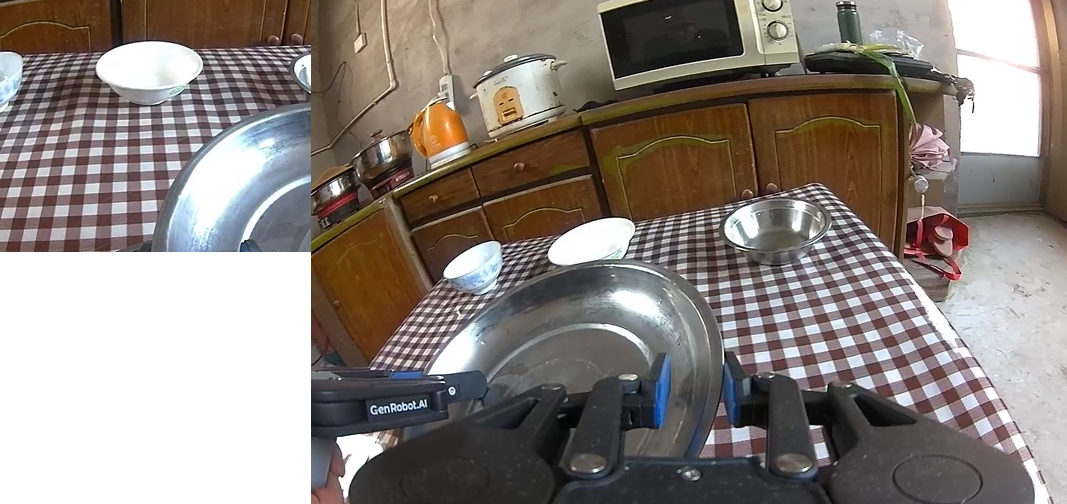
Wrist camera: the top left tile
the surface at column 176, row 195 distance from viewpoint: 15 cm
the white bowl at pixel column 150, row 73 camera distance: 55 cm
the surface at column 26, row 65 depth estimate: 66 cm
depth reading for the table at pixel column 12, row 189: 37 cm
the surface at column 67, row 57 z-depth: 68 cm
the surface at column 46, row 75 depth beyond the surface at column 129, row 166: 19 cm
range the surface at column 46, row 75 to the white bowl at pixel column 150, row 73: 19 cm
